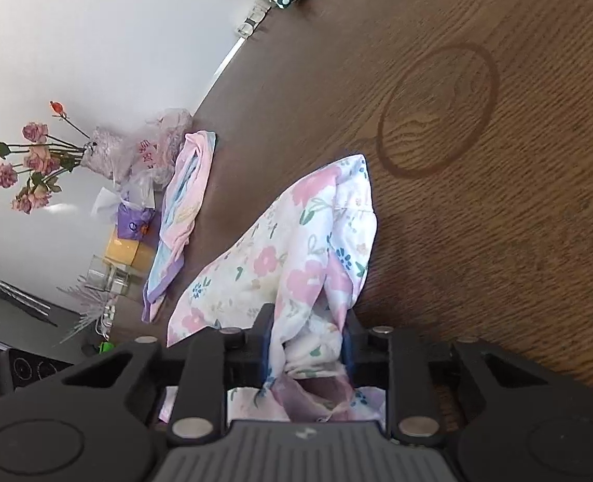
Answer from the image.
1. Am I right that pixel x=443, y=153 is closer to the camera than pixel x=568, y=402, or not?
No.
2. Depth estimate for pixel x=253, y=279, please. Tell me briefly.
The range from the camera to pixel x=253, y=279 is 156 mm.
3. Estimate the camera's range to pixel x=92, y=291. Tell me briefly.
The image puts pixel x=92, y=291 at a depth of 2288 mm.
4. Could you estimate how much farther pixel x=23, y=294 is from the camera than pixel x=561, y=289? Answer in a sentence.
The difference in camera distance, pixel x=23, y=294 minus pixel x=561, y=289, is 2490 mm.
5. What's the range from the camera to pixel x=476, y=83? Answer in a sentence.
Relative to the camera, pixel x=476, y=83 sits at a depth of 148 mm.
